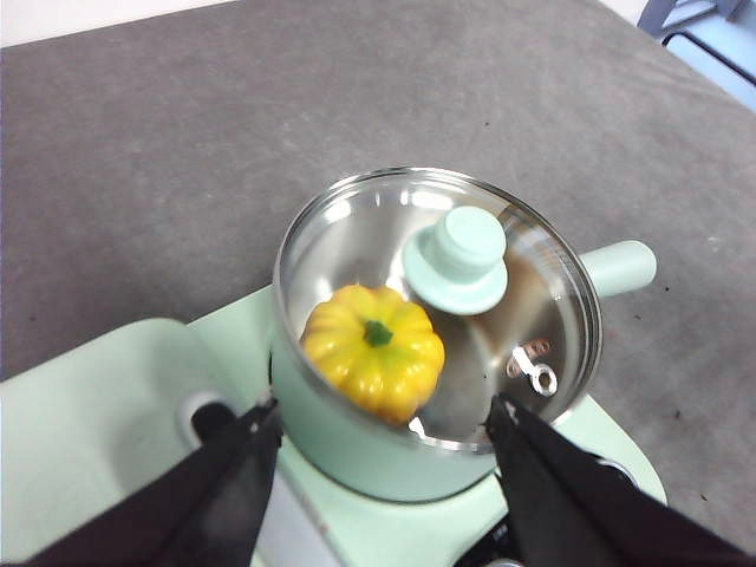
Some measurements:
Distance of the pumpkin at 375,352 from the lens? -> 27.6 cm
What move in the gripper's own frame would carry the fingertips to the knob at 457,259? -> 2.9 cm right, 0.2 cm up, 10.9 cm forward
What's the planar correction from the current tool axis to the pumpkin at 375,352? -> 0.7 cm left, 5.9 cm down
